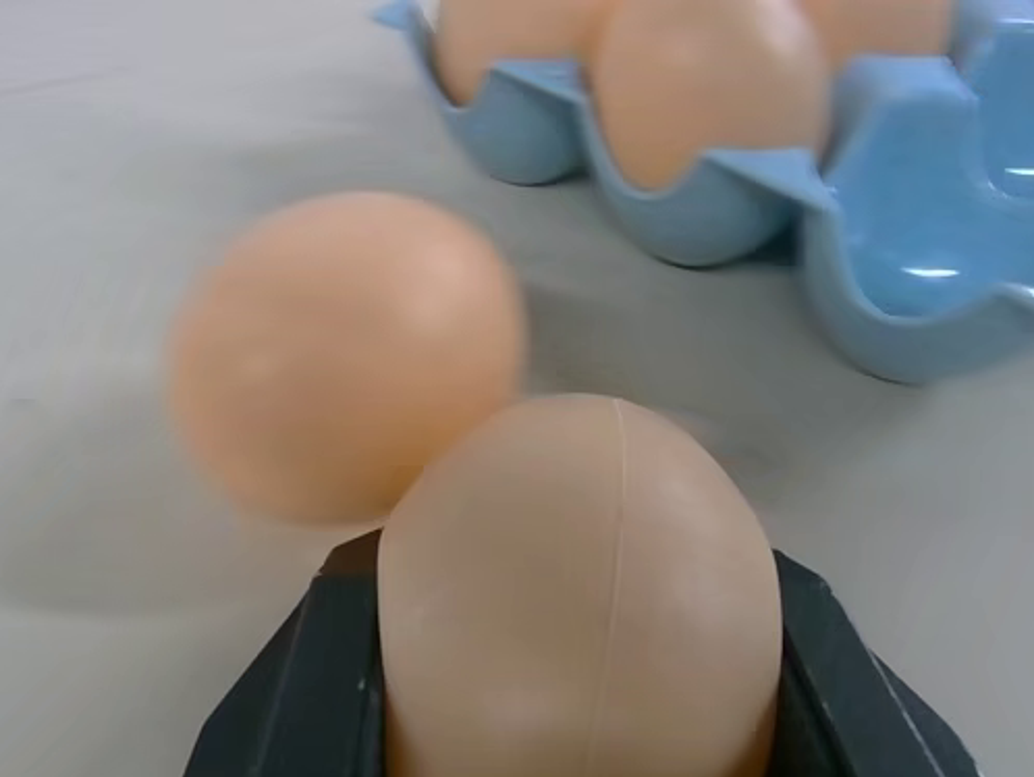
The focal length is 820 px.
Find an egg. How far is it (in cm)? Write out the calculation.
Pixel: (580, 597)
Opposite edges: (384, 665), (782, 643)
Span in pixels = sqrt((782 - 384)**2 + (665 - 643)**2) = 399 px
Real span ~ 3.4 cm
Distance from the camera = focal length * real span / span in pixels = 820 * 3.4 / 399 = 7.0 cm
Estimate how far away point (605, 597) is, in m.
0.065
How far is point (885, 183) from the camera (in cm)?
14.3
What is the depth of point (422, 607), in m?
0.069
